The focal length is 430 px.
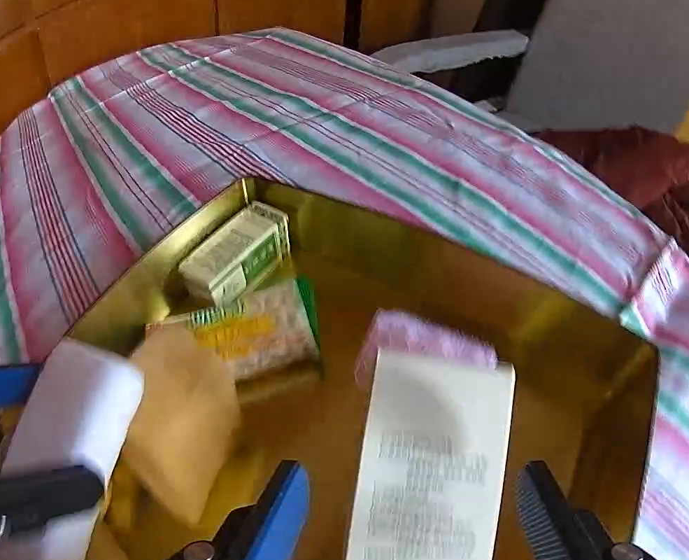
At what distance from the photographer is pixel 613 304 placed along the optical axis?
10.40 inches

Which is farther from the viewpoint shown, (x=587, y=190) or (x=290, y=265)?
(x=587, y=190)

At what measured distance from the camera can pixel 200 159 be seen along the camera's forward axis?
39.2 cm

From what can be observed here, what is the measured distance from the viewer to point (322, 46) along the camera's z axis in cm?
60.7

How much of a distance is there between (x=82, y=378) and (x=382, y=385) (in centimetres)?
10.6

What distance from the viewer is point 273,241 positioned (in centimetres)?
27.3

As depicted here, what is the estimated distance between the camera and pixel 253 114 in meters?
0.450

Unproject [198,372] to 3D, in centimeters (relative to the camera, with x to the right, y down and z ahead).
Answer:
(-6.2, 3.6, 17.1)

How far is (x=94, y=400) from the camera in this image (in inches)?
4.76

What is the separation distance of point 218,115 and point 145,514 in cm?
41.2

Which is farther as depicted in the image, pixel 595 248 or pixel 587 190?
pixel 587 190

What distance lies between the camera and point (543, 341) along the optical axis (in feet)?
0.750

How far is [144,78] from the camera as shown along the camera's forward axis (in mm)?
580

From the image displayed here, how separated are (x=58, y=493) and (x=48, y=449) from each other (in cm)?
2.3

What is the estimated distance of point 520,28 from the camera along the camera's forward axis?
838 mm

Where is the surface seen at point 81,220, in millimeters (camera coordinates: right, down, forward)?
(-245, -65, 344)

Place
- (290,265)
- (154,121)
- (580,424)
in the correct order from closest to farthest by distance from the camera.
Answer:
(580,424)
(290,265)
(154,121)

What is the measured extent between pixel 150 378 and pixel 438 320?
0.167 metres

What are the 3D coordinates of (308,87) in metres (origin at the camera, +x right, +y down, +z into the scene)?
(-0.051, -0.238, 0.494)

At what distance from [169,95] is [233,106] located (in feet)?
0.428

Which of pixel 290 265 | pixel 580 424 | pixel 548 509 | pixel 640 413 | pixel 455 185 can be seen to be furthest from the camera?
pixel 455 185

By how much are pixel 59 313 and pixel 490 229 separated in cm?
33.0

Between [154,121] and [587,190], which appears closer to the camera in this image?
[587,190]
